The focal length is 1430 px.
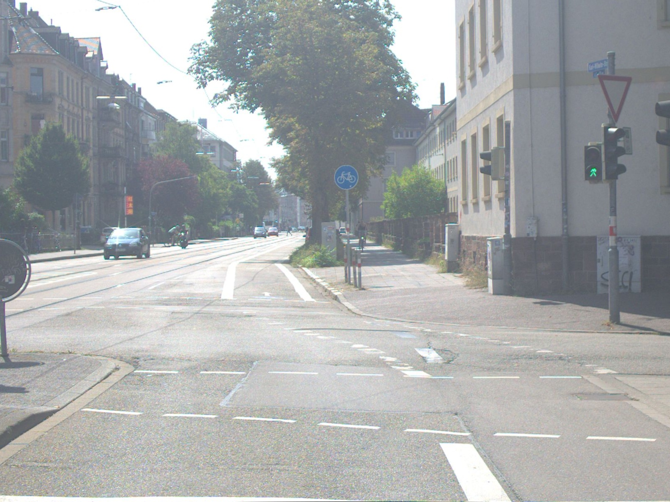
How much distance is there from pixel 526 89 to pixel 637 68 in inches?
83.7

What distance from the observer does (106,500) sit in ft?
26.4

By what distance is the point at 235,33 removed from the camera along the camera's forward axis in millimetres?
64320

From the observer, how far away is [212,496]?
8163 millimetres

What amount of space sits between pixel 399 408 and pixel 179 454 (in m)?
3.07

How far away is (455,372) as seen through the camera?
15411 millimetres

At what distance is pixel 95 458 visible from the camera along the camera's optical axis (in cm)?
932

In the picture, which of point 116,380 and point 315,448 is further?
point 116,380

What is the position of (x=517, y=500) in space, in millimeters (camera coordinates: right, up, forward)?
(1051, -1428, 8260)

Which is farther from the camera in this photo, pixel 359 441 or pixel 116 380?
pixel 116 380

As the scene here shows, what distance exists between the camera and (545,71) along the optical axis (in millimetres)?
26749

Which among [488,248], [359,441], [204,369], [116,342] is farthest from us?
[488,248]

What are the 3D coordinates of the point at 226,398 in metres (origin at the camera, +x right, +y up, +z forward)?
(-0.97, -1.31, 12.81)

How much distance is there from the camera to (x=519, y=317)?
23812 mm

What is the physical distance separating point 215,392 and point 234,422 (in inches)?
77.5

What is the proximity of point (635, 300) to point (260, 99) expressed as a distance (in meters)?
46.8

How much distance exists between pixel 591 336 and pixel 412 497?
12.1 meters

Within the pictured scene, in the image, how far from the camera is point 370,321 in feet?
75.7

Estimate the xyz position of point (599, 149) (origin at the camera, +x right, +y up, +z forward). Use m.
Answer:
(4.88, 1.87, 26.44)

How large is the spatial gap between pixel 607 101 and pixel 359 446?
1732 cm

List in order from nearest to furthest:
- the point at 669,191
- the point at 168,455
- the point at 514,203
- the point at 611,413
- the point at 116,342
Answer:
1. the point at 168,455
2. the point at 611,413
3. the point at 116,342
4. the point at 669,191
5. the point at 514,203

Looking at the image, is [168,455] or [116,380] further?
[116,380]

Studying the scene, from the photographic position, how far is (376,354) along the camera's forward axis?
16.9 meters
